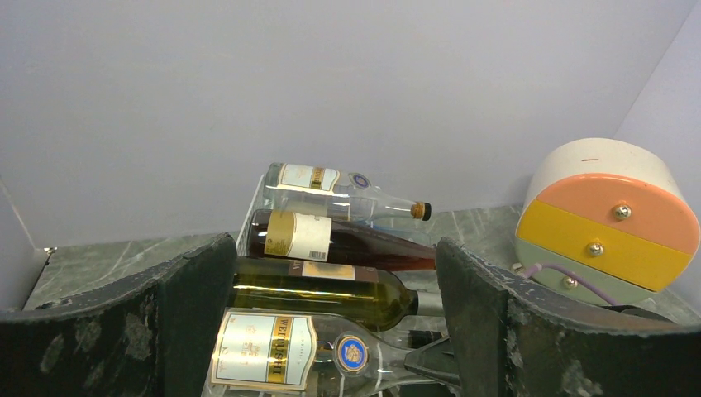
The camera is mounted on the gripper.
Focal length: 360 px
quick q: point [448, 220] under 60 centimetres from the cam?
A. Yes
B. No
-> B
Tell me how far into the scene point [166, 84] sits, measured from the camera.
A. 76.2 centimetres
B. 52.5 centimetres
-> B
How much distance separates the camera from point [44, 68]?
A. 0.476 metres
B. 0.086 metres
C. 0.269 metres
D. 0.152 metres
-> A
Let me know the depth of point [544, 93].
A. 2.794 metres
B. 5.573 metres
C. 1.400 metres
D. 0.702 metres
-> D
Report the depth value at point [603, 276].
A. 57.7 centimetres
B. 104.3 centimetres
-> A
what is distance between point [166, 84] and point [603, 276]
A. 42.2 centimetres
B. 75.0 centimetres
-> B
